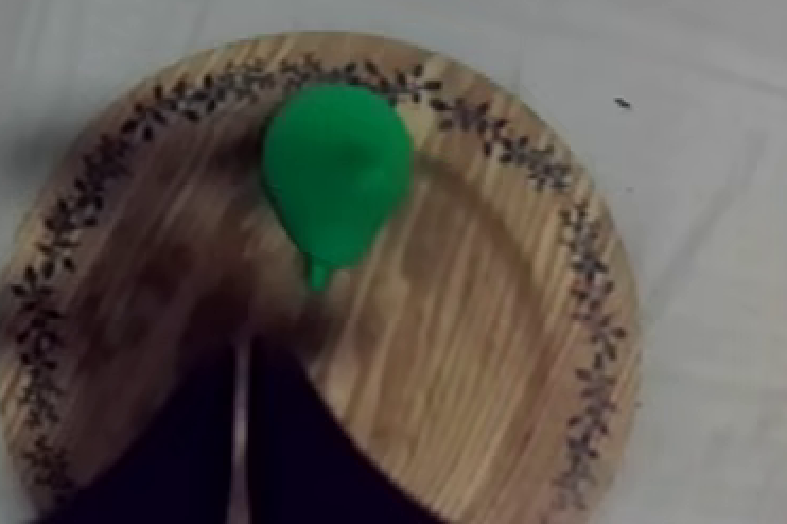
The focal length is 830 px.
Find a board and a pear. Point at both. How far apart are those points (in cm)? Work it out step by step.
Board: pixel (493, 332), depth ≈ 37.5 cm
Pear: pixel (336, 168), depth ≈ 33.3 cm
Gap across the image ≈ 10.9 cm
Depth gap = 37.5 - 33.3 = 4.2 cm
Total distance = √(gap across the image² + depth gap²) = √(10.9² + 4.2²) = 11.7 cm
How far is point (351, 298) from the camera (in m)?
0.381
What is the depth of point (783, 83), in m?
0.394
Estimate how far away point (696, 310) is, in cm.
37.7
